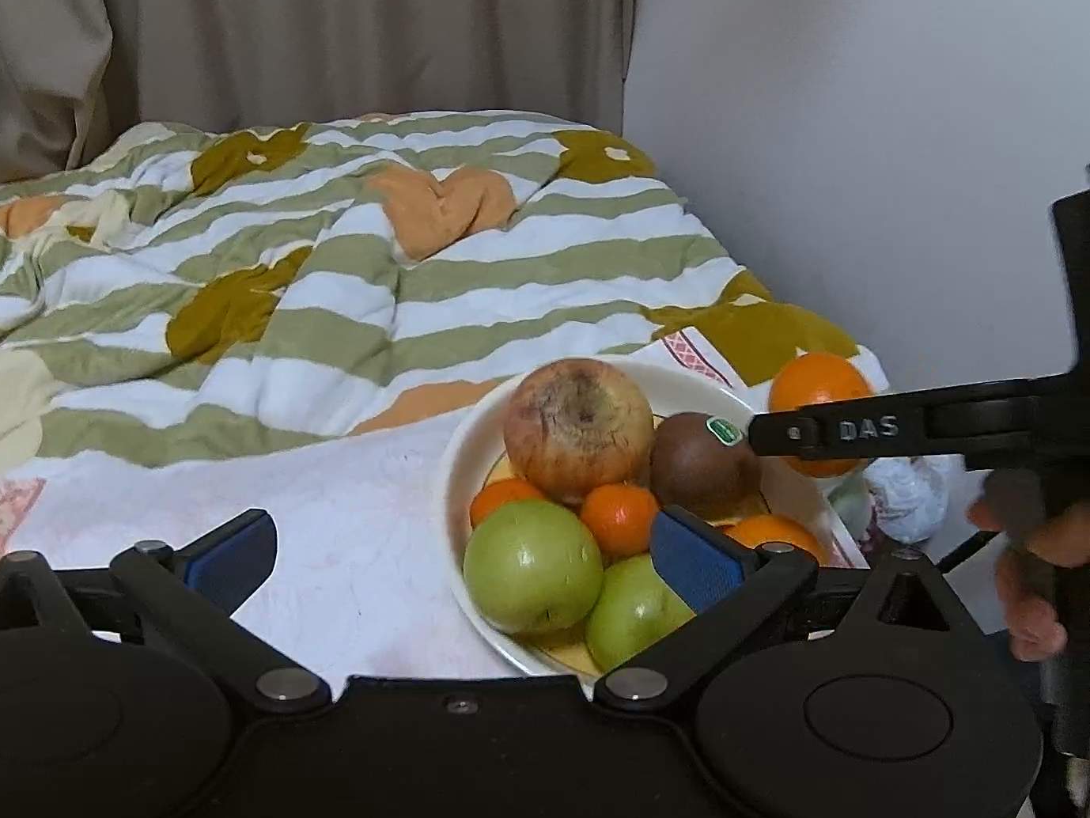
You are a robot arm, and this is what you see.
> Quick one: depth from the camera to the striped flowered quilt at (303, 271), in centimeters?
69.0
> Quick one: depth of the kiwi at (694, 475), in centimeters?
27.7
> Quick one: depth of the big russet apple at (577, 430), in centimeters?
26.4
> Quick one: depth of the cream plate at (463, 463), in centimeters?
28.8
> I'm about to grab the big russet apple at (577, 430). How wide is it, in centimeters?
7.2
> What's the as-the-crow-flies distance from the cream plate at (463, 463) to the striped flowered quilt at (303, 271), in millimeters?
478
